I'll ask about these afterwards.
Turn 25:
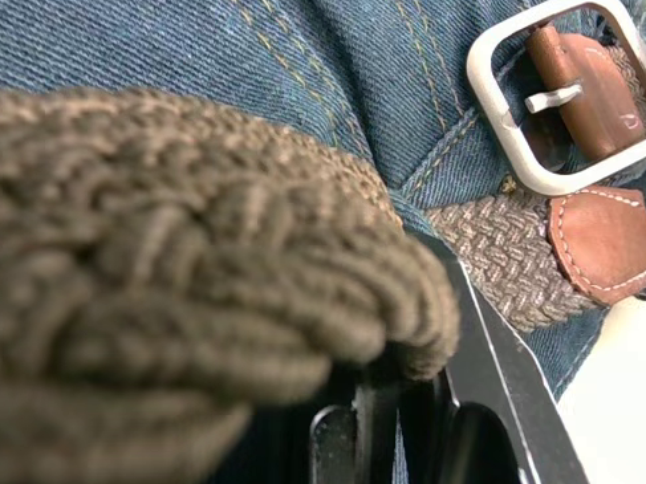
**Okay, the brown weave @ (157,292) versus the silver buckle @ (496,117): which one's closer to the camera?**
brown weave

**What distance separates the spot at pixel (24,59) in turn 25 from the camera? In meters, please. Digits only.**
0.074

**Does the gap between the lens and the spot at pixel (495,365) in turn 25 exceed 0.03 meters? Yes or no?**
yes

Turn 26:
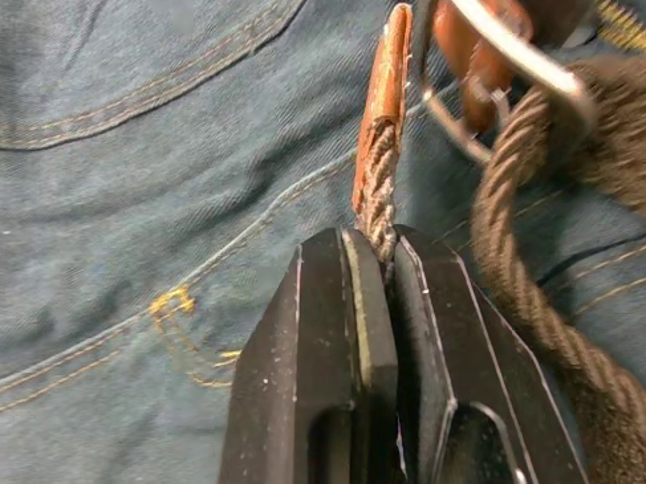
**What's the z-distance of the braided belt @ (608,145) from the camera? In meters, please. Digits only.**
0.095

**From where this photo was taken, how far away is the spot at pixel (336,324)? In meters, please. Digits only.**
0.066

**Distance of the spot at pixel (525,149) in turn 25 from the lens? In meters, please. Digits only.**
0.111

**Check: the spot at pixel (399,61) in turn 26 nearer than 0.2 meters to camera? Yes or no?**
yes

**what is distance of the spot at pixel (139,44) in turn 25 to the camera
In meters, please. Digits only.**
0.077

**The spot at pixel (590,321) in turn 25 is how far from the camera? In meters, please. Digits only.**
0.134

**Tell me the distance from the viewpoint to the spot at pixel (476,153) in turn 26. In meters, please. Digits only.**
0.109

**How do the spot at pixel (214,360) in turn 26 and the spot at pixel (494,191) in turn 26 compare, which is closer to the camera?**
spot at pixel (494,191) in turn 26

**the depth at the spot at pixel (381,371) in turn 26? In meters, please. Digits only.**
0.062

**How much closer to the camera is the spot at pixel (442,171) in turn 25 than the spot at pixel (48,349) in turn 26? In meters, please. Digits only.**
0.065

